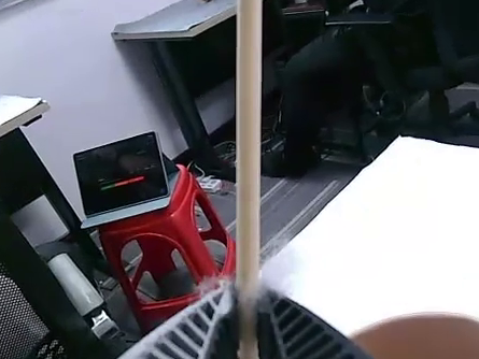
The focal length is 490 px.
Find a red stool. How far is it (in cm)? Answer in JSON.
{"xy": [164, 231], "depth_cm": 125.5}
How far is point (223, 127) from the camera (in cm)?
208.7
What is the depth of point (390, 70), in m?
1.461
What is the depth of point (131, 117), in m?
1.944
